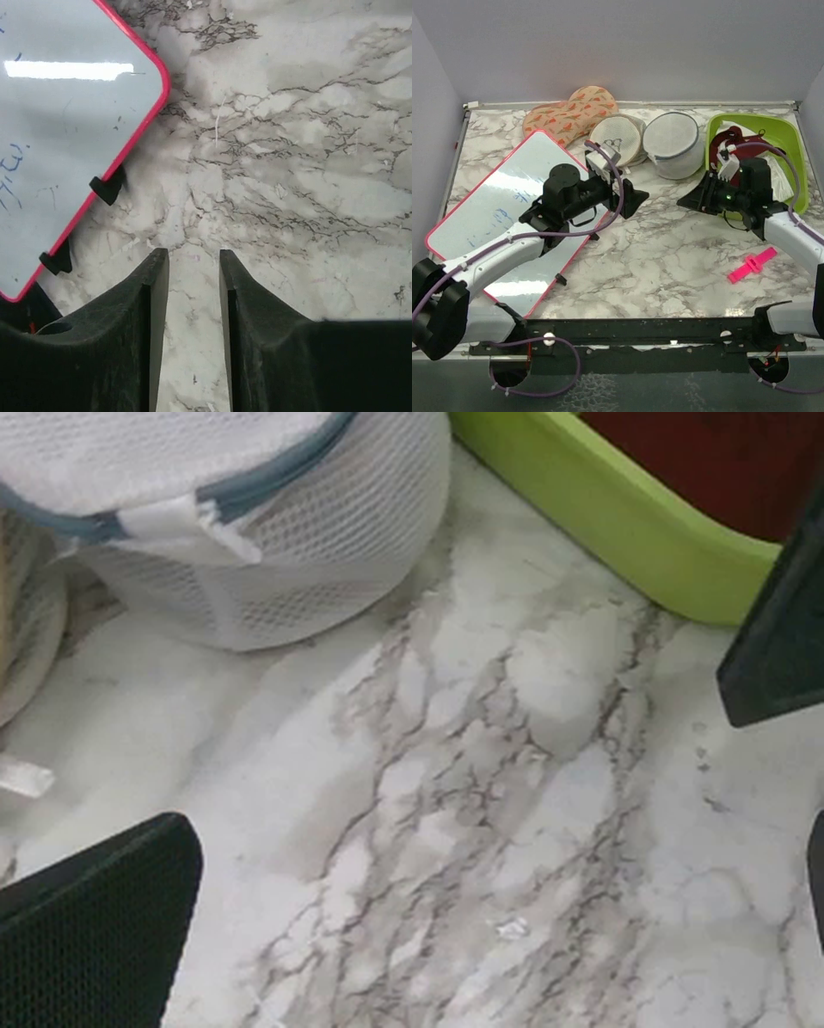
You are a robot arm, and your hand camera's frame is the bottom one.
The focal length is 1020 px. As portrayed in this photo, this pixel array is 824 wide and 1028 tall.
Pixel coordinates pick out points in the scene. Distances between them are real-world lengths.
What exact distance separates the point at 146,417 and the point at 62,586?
0.109 metres

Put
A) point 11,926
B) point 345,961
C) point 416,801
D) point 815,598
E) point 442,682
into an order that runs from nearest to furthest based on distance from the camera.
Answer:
point 11,926
point 815,598
point 345,961
point 416,801
point 442,682

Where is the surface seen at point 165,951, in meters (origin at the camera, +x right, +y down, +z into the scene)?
(-0.032, 0.031, 0.143)

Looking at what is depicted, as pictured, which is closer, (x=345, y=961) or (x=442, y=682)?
(x=345, y=961)

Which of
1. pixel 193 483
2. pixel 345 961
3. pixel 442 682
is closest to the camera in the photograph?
pixel 193 483

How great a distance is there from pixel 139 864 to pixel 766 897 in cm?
30.1

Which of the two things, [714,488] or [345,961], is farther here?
[714,488]

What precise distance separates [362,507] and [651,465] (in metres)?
0.161

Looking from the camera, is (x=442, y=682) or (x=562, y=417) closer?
(x=562, y=417)

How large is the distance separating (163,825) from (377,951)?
0.224 meters

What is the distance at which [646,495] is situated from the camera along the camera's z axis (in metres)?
0.372

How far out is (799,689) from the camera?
25.6cm

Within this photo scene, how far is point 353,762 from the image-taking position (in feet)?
1.294

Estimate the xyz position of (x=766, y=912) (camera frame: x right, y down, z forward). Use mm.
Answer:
(135, 73, 373)

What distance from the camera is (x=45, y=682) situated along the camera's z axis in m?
0.403

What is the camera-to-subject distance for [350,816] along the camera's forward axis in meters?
0.382

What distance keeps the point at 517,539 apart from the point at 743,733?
0.134 meters

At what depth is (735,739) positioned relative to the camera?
0.412 metres

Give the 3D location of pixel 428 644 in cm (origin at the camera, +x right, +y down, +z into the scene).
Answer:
(0.8, -3.1, 42.5)

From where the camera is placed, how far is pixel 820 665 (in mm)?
252

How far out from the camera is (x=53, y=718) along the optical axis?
1.296ft

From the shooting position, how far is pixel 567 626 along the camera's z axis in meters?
0.436

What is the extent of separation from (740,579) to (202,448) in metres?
0.204
